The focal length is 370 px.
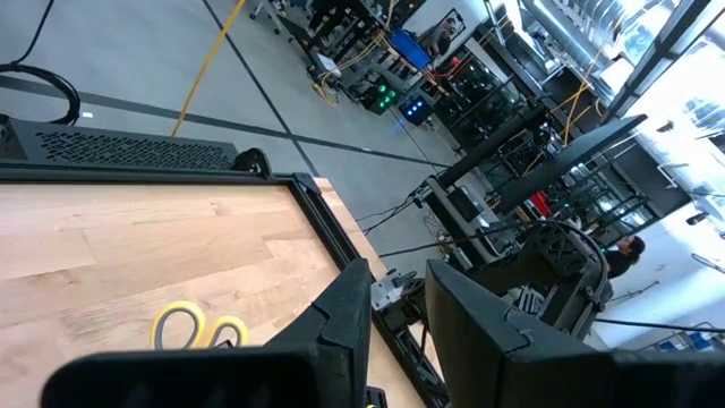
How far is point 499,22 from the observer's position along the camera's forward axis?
456.0 cm

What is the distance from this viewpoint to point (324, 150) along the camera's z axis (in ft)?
10.683

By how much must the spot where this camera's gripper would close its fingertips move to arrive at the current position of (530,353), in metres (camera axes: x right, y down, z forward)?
(0.015, 0.003, -0.053)

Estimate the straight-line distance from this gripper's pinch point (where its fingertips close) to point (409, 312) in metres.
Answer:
0.633

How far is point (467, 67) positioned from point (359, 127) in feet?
5.566

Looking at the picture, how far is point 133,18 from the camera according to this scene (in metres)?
2.377

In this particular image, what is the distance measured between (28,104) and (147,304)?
1.598 meters

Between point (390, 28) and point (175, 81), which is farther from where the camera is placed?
point (390, 28)

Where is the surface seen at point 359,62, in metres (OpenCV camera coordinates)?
(-0.072, -1.799, 4.553)

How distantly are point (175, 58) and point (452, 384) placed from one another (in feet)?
9.524

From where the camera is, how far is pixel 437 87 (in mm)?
4954

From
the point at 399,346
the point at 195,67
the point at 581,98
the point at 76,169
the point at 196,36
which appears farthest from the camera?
the point at 581,98

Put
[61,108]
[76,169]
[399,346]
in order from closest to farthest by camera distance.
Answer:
[76,169] → [399,346] → [61,108]

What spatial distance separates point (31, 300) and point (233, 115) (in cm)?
240.7

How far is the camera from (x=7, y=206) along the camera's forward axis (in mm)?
379

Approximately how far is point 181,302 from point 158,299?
0.027 metres

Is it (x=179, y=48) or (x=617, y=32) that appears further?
(x=617, y=32)

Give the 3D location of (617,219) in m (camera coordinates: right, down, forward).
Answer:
(3.028, 0.141, 4.357)

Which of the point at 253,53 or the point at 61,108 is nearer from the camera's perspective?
the point at 61,108

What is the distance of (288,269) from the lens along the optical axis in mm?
644

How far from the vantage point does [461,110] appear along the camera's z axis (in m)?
4.905

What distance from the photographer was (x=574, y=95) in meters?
4.350

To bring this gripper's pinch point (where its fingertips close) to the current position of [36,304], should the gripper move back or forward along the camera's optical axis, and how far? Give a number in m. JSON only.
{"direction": "forward", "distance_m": 0.237}

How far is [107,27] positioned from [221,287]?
2384 millimetres

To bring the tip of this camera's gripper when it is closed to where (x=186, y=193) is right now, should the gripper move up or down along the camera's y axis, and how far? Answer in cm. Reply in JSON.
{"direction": "up", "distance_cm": 4.2}

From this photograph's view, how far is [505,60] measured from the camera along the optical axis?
15.046 feet

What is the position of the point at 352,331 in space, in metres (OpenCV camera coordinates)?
(-0.002, 0.022, 0.064)
